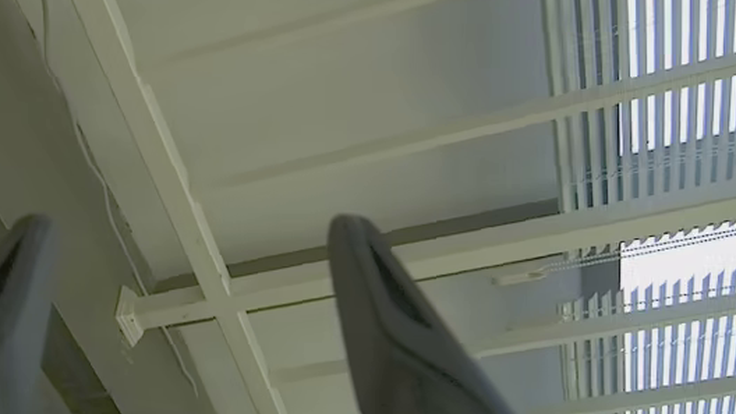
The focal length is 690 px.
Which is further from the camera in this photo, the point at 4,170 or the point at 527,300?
the point at 527,300

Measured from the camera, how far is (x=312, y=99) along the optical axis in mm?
1104

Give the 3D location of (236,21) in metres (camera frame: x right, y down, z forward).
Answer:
(-0.200, -0.290, 1.051)

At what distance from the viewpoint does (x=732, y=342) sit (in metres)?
1.27

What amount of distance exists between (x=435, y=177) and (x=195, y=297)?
0.44 m

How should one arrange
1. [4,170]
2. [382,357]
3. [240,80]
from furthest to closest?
1. [240,80]
2. [4,170]
3. [382,357]

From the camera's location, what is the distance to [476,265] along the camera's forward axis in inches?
42.40

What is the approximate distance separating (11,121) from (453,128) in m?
0.58

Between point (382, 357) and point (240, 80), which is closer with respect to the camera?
point (382, 357)

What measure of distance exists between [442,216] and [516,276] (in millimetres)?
148

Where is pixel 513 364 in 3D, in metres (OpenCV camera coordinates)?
(0.238, 0.268, 1.279)

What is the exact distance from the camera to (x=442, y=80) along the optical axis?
3.666 ft

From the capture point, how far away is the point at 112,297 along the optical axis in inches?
41.02

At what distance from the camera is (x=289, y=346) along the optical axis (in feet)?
4.54

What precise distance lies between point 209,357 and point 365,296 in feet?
4.50

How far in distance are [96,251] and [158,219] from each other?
15.9 centimetres

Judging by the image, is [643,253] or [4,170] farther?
[643,253]

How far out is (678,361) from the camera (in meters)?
1.29

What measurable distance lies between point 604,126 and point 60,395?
865mm

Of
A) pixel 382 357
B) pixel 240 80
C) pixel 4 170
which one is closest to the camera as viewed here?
pixel 382 357

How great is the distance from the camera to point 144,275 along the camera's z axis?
1.17 m

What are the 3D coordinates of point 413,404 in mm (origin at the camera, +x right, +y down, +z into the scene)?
(5, 22, 80)

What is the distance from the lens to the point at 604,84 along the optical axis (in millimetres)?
985
